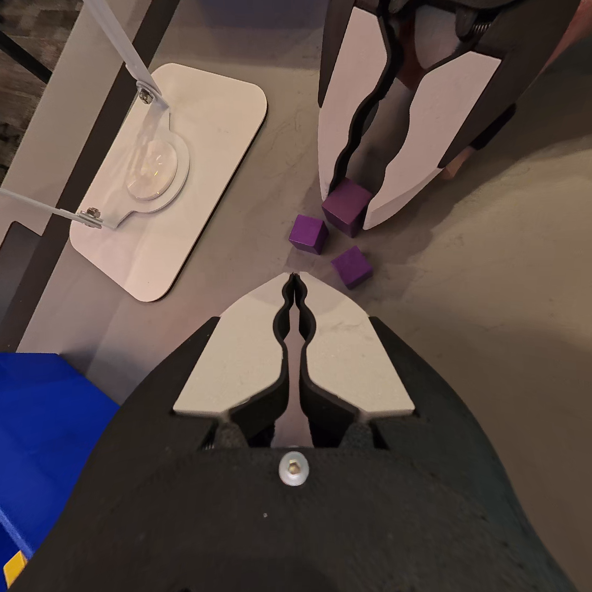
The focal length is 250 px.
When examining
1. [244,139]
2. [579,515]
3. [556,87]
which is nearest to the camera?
[579,515]

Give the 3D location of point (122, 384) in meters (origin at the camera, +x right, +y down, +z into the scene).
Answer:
(-0.162, 0.083, 0.232)

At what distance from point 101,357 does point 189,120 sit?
250mm

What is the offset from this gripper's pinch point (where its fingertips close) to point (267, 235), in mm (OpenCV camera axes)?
(-24, -40, 64)

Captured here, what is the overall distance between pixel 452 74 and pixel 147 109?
0.30 meters

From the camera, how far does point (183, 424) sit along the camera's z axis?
0.198ft

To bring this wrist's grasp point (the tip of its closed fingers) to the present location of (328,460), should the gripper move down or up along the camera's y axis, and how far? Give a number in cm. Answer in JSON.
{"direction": "down", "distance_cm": 4.4}

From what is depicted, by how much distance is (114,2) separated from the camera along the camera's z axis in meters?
0.32

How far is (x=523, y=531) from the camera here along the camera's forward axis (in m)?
0.04

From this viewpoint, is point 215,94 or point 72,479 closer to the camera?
point 72,479

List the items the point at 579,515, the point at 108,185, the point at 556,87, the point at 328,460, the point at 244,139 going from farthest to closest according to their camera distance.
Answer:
the point at 108,185 → the point at 244,139 → the point at 556,87 → the point at 579,515 → the point at 328,460

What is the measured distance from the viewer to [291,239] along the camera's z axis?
17.7cm

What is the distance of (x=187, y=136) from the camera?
244mm

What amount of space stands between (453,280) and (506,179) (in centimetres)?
7.2

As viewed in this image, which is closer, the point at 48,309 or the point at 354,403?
the point at 354,403

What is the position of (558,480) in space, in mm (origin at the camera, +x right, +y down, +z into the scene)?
(139, 98, 131)

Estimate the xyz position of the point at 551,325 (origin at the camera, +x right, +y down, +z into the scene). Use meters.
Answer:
(0.146, 0.017, 0.141)

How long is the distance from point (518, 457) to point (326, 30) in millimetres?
247

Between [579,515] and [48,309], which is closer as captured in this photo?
[579,515]

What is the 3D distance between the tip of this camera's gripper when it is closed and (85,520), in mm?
116

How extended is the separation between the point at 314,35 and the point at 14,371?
0.38 m

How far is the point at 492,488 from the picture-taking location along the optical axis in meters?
0.05

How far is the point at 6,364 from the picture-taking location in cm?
21.0

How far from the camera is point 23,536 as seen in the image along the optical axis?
107 millimetres

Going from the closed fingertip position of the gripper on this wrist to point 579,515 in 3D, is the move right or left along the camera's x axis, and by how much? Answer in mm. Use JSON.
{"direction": "right", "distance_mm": 145}

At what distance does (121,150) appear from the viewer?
272mm

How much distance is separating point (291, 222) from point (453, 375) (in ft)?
0.51
